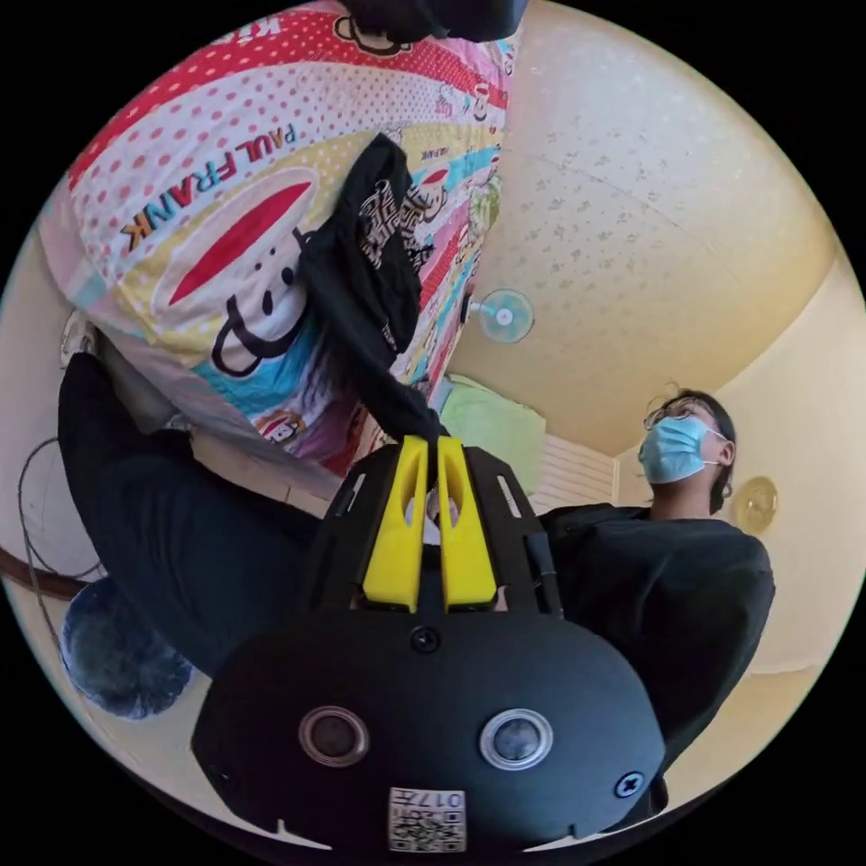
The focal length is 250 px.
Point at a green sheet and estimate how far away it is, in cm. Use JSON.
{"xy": [474, 413], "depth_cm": 217.7}
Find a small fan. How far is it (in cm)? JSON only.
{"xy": [506, 314], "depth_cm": 129.7}
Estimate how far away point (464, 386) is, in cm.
223.1
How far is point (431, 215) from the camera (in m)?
0.45
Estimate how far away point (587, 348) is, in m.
1.55
